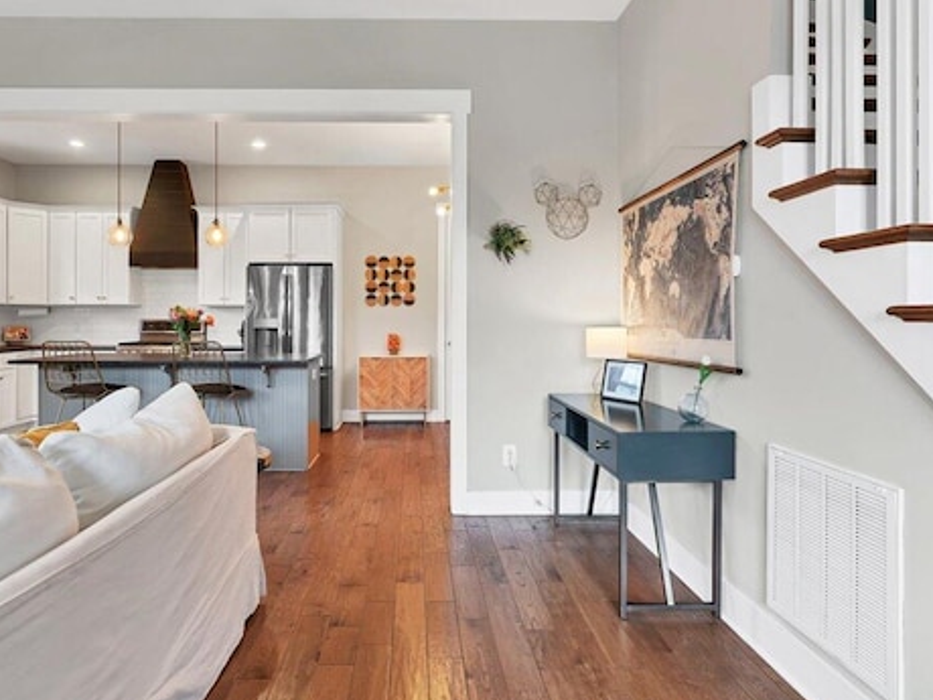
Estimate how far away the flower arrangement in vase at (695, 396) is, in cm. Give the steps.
Opposite edges: (704, 357), (694, 423)
Actual size: about 28.1 cm
Apparent size = sqrt((704 - 694)^2 + (423 - 357)^2) = 67 px
Focal length: about 630 px
Depth = focal length * actual size / apparent size = 630 * 28.1 / 67 = 264.2 cm
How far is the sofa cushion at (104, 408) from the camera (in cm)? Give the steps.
Opposite edges: (77, 427), (140, 395)
Actual size: about 25.3 cm
Apparent size = sqrt((140 - 77)^2 + (427 - 395)^2) = 71 px
Depth = focal length * actual size / apparent size = 630 * 25.3 / 71 = 224.5 cm
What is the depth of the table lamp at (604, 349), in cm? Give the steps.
Opposite edges: (597, 325), (597, 389)
Actual size: about 36.1 cm
Apparent size = 389 - 325 = 64 px
Depth = focal length * actual size / apparent size = 630 * 36.1 / 64 = 355.4 cm
